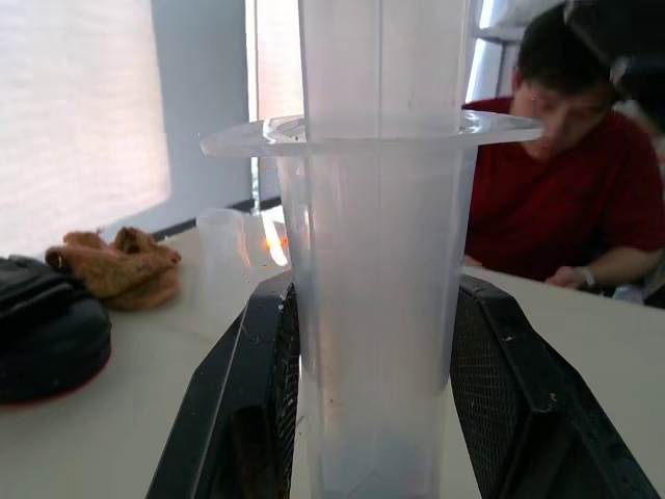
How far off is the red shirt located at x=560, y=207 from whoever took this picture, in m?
0.882

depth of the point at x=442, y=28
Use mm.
63

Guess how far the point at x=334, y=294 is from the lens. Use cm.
8.0

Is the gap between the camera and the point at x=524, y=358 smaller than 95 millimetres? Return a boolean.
True

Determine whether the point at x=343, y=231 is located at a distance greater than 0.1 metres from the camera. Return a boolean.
False

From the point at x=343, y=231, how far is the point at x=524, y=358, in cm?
3.6

